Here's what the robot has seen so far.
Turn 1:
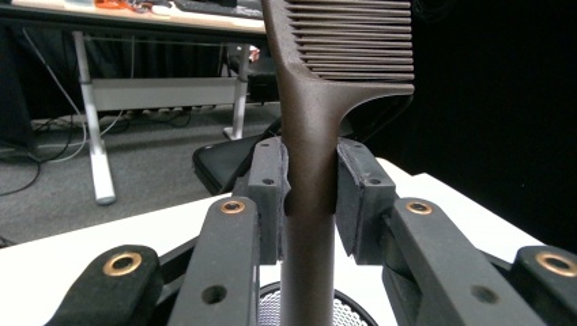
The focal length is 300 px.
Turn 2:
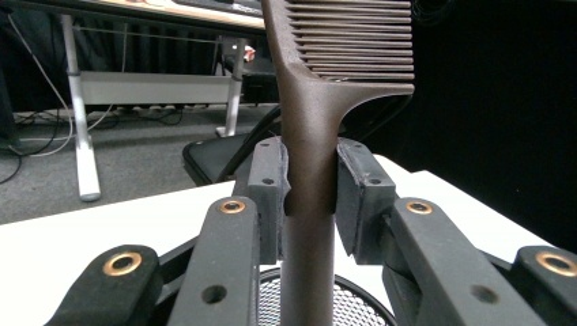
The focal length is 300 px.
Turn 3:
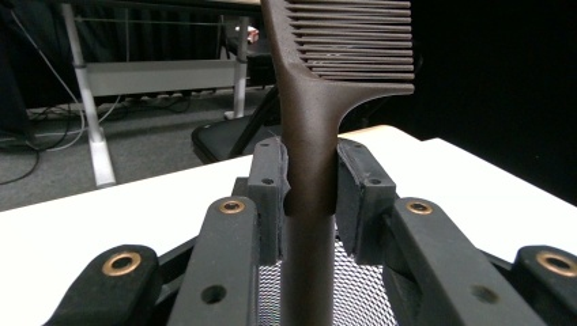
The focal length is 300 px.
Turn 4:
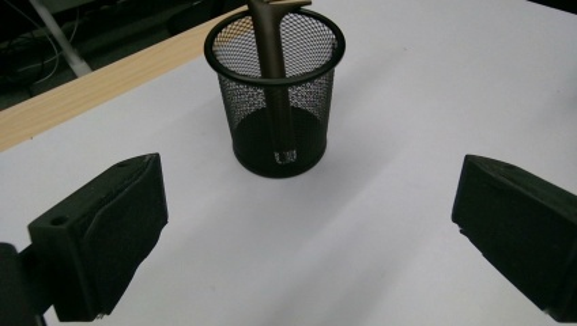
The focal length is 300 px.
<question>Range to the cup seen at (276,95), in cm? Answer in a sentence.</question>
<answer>Relative to the camera, the cup seen at (276,95) sits at a depth of 17.3 centimetres.</answer>
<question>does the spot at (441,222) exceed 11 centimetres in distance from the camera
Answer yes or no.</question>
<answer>Yes</answer>
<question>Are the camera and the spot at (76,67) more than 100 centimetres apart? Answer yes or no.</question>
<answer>Yes</answer>
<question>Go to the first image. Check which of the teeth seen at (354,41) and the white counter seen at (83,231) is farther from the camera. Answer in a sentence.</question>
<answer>Of the teeth seen at (354,41) and the white counter seen at (83,231), the more distant from the viewpoint is the white counter.</answer>
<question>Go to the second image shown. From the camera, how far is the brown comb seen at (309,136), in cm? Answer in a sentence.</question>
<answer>The brown comb seen at (309,136) sits 9.9 centimetres from the camera.</answer>
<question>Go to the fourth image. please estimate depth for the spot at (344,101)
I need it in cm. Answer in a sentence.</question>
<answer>The spot at (344,101) appears at a camera distance of 29.7 centimetres.</answer>
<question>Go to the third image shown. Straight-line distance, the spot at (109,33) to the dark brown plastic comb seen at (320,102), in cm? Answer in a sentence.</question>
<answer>From the spot at (109,33) to the dark brown plastic comb seen at (320,102) it is 172.6 centimetres.</answer>
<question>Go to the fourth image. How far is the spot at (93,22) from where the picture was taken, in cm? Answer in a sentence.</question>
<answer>From the lens, the spot at (93,22) is about 165.2 centimetres away.</answer>
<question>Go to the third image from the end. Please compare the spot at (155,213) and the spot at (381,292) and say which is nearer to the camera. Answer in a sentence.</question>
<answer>Comparing the spot at (155,213) and the spot at (381,292), the smaller distance from the camera belongs to the spot at (381,292).</answer>
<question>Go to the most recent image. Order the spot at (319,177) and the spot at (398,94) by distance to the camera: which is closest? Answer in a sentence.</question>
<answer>When the spot at (319,177) and the spot at (398,94) are compared by distance to the camera, the closer is the spot at (319,177).</answer>
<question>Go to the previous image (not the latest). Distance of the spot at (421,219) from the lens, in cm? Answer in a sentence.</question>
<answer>The scene depth at the spot at (421,219) is 7.0 centimetres.</answer>
